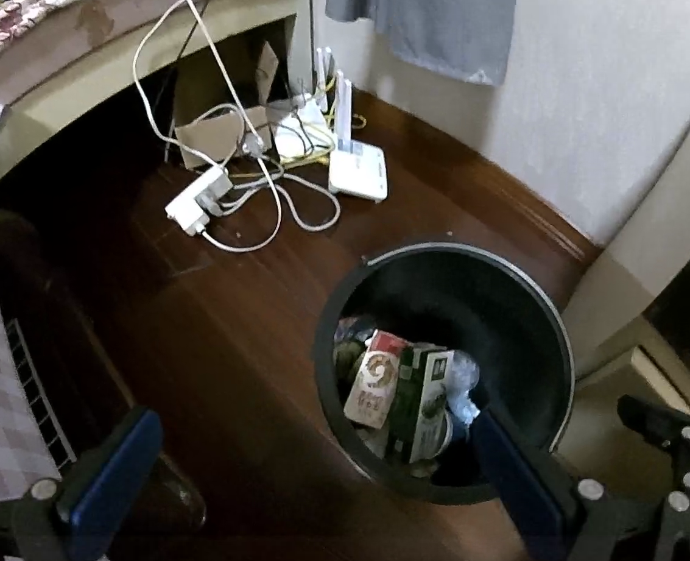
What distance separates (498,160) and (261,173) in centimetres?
47.7

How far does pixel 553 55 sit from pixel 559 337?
1.455 ft

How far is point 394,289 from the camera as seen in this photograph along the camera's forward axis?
1.298 ft

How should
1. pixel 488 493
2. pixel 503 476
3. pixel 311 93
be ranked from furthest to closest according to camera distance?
1. pixel 311 93
2. pixel 488 493
3. pixel 503 476

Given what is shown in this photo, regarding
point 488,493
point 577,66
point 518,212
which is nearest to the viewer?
point 488,493

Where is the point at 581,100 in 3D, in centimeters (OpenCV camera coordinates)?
(38.3, -29.1, 45.7)

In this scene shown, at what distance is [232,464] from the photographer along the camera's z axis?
45.5 cm

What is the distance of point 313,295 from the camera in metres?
0.600

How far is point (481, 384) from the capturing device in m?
0.462

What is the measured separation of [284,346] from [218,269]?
7.28 inches

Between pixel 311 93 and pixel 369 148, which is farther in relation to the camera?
pixel 311 93

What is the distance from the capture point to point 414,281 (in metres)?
0.396

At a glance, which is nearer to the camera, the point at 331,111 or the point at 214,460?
the point at 214,460

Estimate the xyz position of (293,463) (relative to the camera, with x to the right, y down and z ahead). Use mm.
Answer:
(-68, 250, 463)

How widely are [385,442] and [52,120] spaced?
0.691 metres

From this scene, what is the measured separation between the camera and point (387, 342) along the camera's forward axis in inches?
16.74

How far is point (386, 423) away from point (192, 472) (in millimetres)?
282

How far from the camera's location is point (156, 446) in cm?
9.3

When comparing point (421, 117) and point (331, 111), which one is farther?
point (331, 111)

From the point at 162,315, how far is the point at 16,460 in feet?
1.586

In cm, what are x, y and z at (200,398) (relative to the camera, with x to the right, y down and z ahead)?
(-21.3, 17.3, 50.2)

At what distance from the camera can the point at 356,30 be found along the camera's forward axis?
0.678 metres

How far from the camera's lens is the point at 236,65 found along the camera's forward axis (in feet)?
2.550
